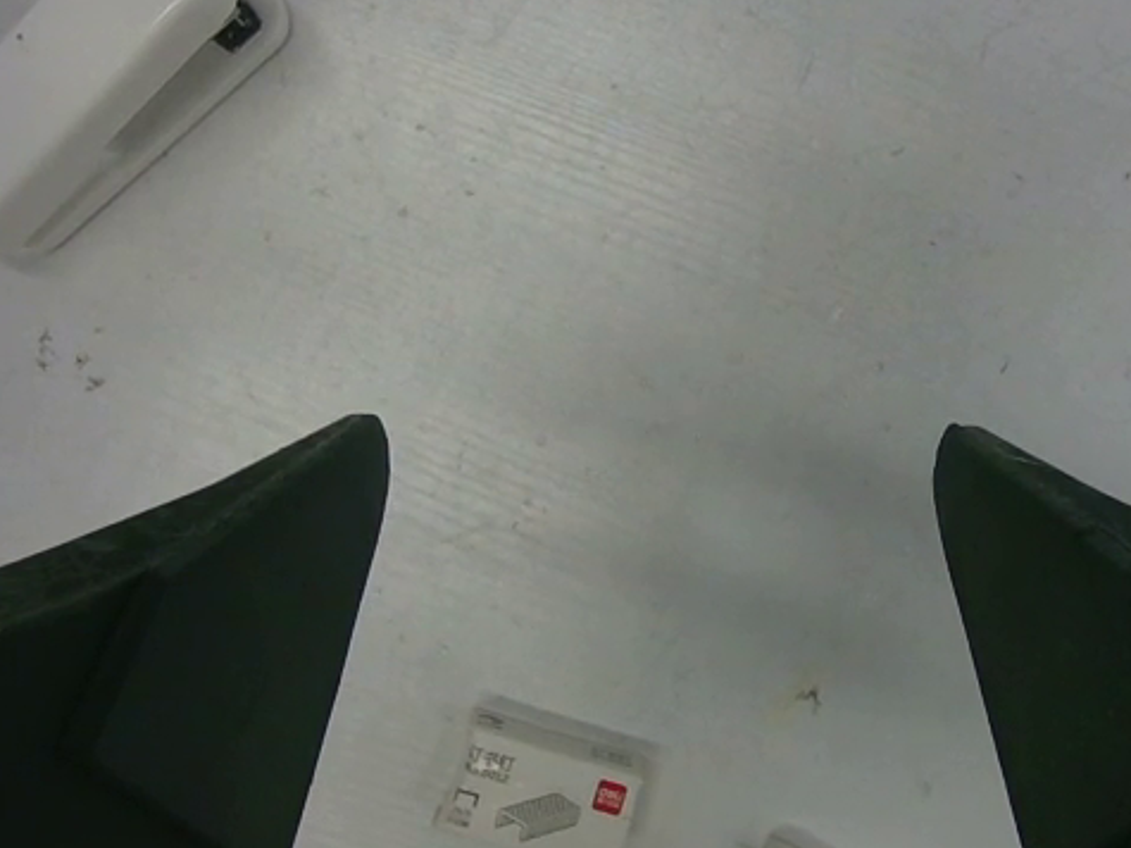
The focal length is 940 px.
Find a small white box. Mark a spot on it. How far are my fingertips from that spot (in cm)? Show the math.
Where the fingertips would meet: at (660, 439), depth ≈ 14.9 cm
Small white box: at (548, 787), depth ≈ 26.3 cm
Forward = object depth - fingertip depth = 26.3 - 14.9 = 11.4 cm
Right of the fingertips ≈ -3.4 cm
Down from the fingertips ≈ 11.3 cm
Distance = √(forward² + right² + down²) = √(11.4² + (-3.4)² + 11.3²) = 16.4 cm
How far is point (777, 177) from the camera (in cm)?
27.6
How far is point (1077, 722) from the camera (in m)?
0.10
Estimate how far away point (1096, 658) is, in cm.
9.3
